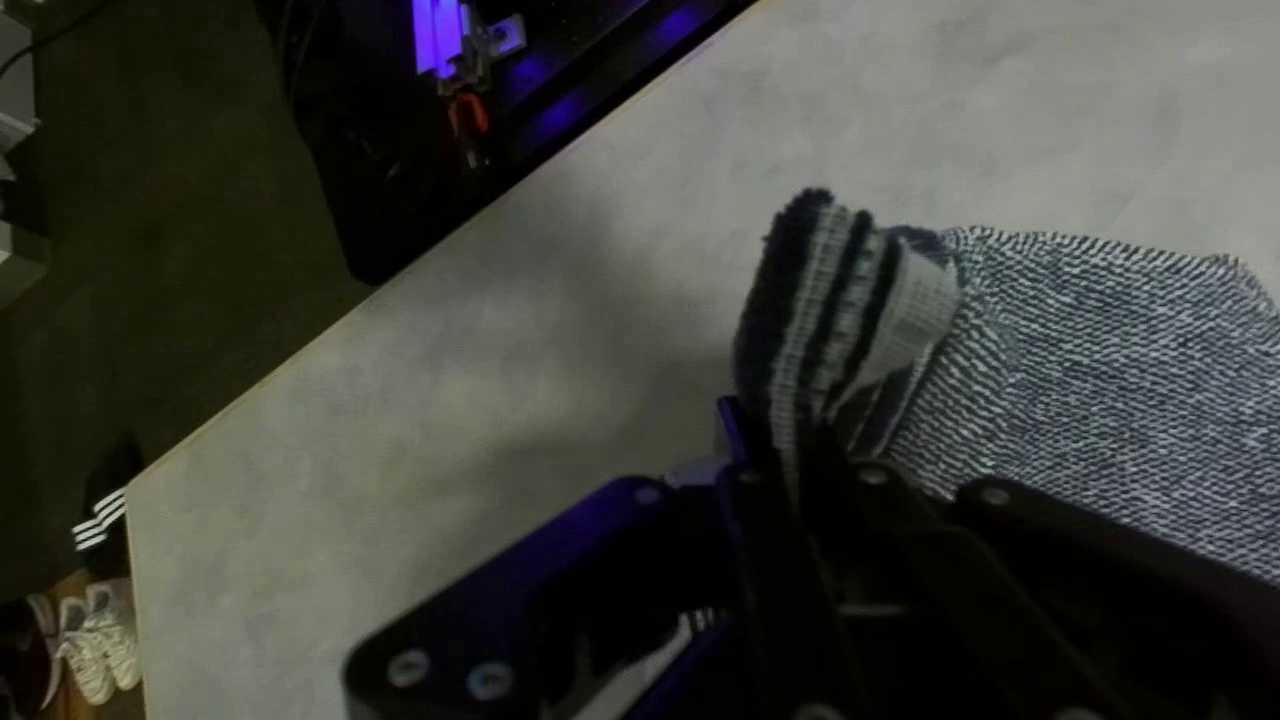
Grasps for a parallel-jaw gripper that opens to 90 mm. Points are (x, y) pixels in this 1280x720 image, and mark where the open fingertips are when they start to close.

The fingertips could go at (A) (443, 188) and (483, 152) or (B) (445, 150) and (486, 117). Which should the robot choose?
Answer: B

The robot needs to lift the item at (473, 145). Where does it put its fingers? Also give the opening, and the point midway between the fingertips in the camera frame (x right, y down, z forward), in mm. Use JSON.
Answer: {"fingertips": [[439, 183], [504, 120]], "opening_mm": 75, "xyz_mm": [-138, -174, 601]}

